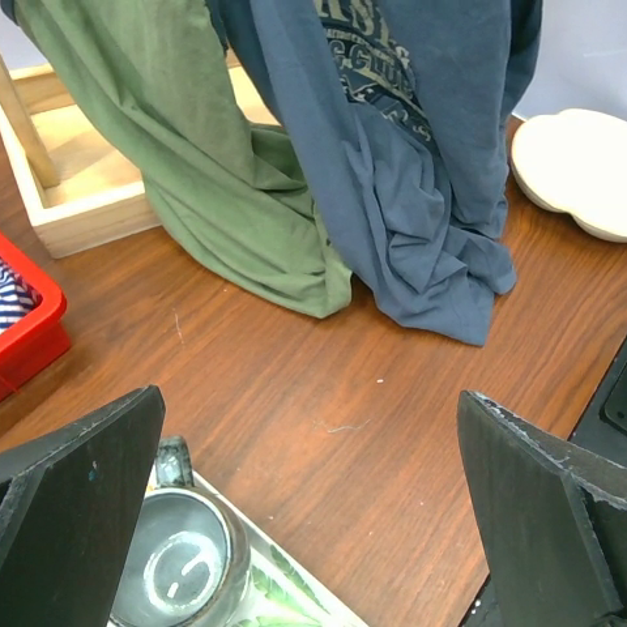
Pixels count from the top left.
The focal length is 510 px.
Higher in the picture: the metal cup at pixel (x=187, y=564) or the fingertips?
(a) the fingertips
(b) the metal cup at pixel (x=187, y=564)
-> (a)
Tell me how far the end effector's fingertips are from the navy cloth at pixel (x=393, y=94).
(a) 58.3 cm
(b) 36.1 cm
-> (b)
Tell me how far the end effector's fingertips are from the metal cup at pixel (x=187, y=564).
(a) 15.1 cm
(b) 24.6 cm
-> (b)
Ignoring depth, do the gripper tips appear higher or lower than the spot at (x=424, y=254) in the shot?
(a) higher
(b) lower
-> (b)
